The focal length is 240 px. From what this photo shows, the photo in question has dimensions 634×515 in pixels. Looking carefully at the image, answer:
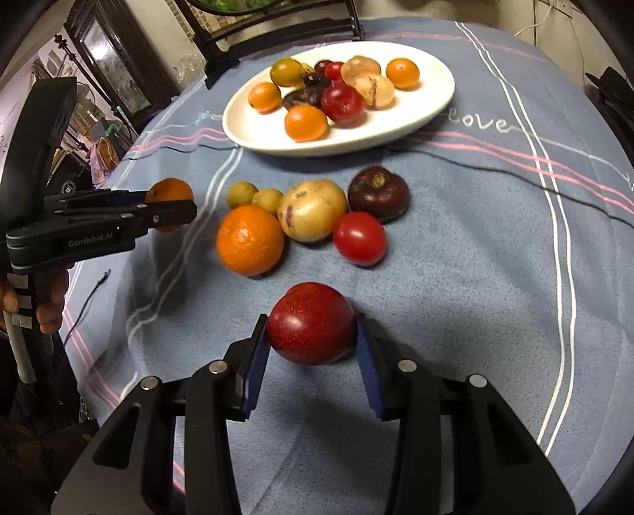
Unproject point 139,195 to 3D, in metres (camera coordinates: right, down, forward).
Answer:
(-0.145, -0.052, 0.160)

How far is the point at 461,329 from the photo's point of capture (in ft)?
0.368

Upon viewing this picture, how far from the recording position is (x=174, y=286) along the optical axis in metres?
0.185

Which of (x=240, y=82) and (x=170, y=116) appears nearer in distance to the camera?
(x=240, y=82)

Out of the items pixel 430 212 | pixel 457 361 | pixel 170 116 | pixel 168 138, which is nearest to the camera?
pixel 457 361

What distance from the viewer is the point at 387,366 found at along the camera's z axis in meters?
0.076

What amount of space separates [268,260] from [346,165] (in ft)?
0.326

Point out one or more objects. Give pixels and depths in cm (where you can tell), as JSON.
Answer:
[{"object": "dark purple fruit", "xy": [378, 194], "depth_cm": 14.3}, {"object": "white oval plate", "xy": [428, 103]}, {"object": "red tomato", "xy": [359, 238], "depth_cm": 13.0}, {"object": "dark red plum", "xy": [311, 323], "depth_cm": 9.9}, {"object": "counter", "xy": [475, 258], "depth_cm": 12.4}]

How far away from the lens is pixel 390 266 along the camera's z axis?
0.141m

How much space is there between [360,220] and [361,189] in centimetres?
2.9

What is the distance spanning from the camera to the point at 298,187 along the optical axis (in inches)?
5.82

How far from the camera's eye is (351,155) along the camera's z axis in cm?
18.6

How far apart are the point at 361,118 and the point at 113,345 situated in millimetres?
341

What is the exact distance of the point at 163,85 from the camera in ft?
3.353

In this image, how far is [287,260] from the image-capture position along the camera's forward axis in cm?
16.5

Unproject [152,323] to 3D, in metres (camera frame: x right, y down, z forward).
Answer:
(-0.137, 0.055, 0.170)

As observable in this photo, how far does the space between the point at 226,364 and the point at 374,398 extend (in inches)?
2.04

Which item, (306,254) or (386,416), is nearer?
(386,416)
